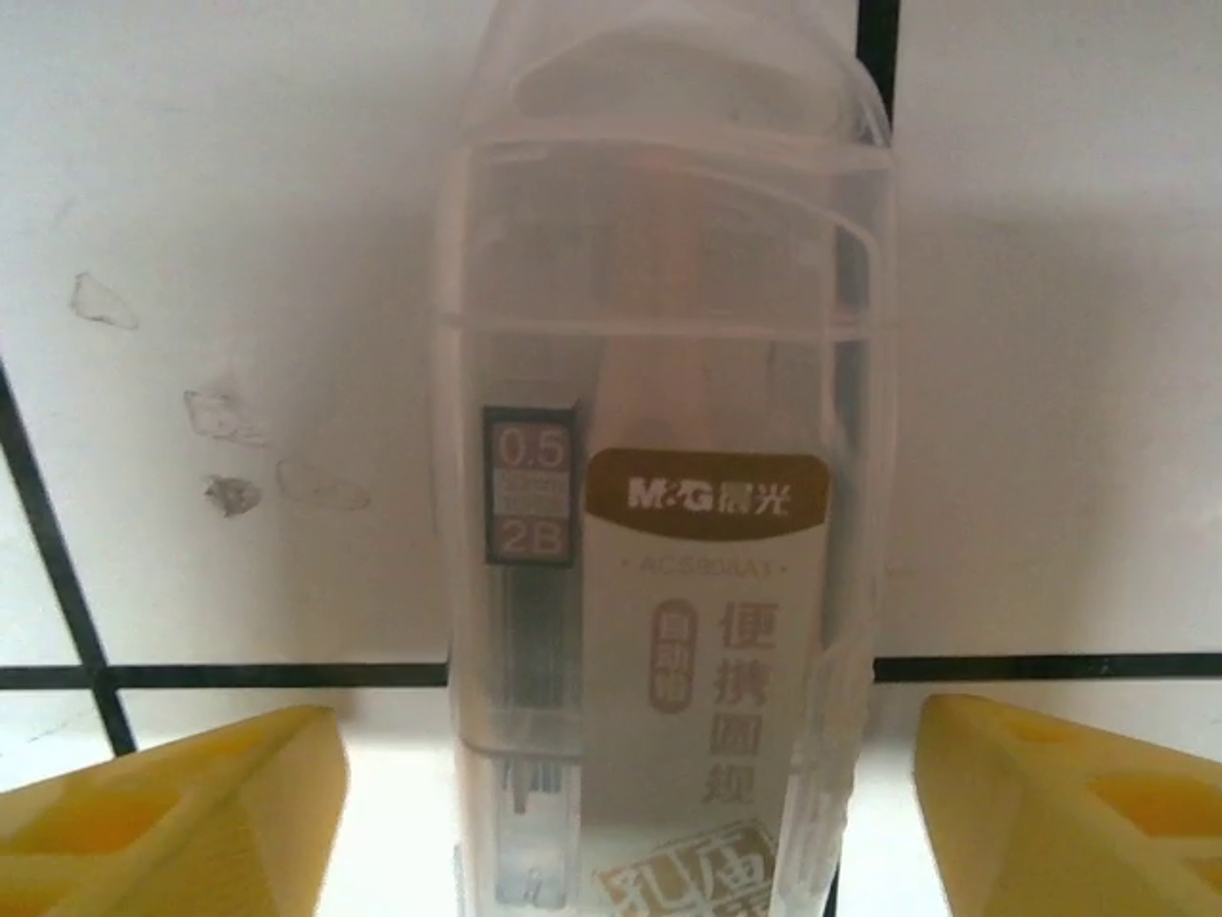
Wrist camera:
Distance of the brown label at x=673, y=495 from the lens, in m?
0.07 m
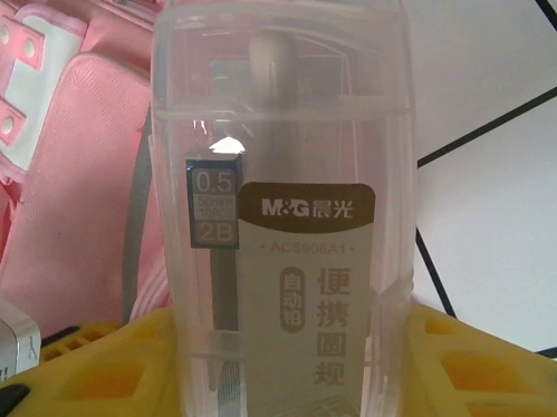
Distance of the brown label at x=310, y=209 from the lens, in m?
0.07 m
